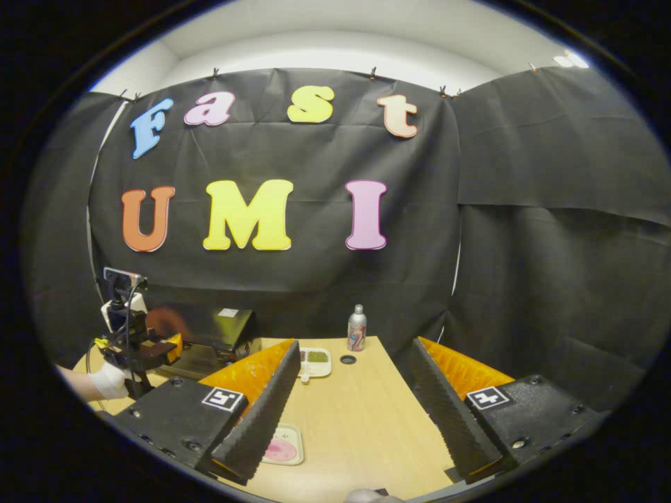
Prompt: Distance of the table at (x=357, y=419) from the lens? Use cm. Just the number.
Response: 38.6

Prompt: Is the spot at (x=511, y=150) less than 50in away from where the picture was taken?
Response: Yes.

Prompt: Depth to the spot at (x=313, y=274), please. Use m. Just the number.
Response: 0.835

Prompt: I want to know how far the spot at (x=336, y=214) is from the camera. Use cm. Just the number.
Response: 84.0

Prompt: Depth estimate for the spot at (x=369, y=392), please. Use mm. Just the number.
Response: 492

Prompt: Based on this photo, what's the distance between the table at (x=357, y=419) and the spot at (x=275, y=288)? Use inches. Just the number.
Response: 23.4

